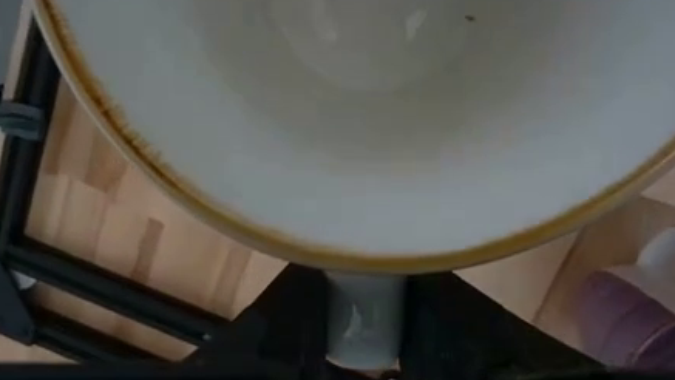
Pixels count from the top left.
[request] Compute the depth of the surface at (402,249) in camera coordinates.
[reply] Estimated at 7.5 centimetres.
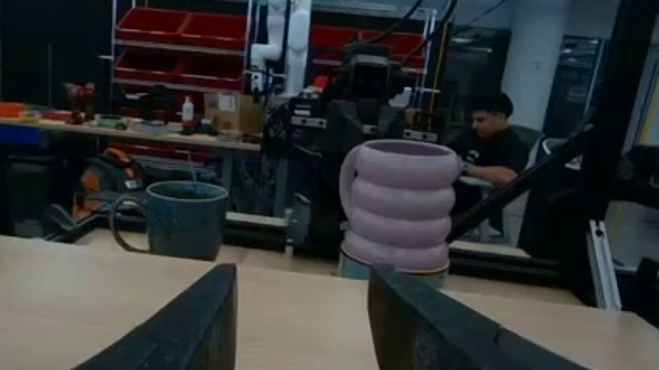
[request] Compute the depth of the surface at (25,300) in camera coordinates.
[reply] Estimated at 25.8 centimetres.
